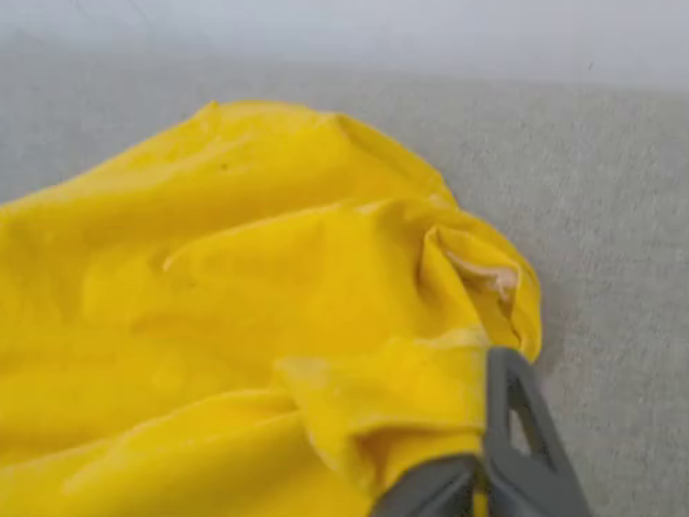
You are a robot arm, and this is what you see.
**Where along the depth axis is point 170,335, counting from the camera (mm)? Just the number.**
241

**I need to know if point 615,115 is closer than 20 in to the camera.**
Yes

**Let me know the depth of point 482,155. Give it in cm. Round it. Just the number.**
30

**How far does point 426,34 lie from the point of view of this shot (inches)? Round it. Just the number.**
19

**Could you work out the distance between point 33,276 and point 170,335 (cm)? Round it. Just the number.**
6

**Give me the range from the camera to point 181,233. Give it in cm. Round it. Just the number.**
26

